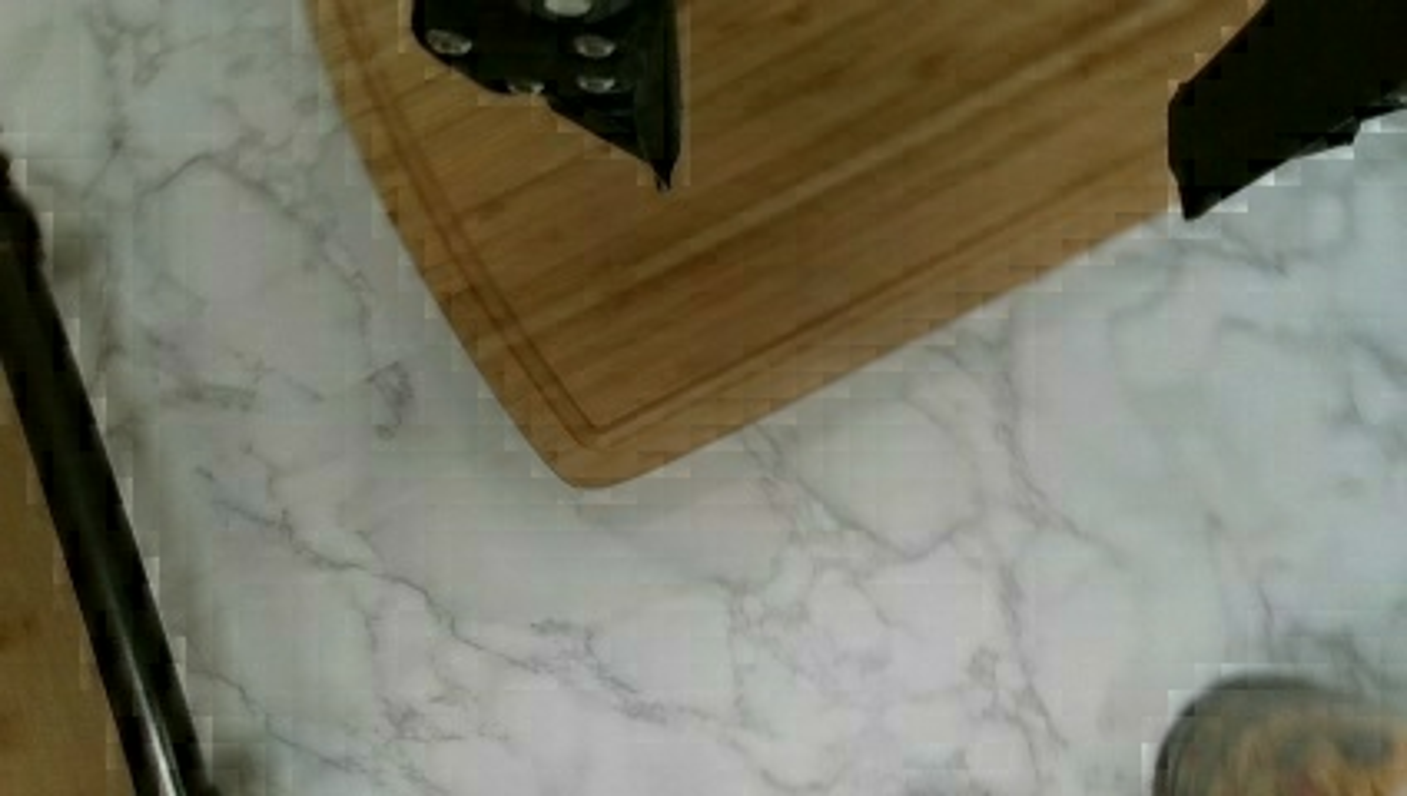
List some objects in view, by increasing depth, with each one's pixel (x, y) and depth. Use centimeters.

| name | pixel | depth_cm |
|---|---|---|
| wooden cutting board | [58, 734] | 36.4 |
| glass jar | [1246, 734] | 37.3 |
| wooden cutting board | [857, 177] | 41.6 |

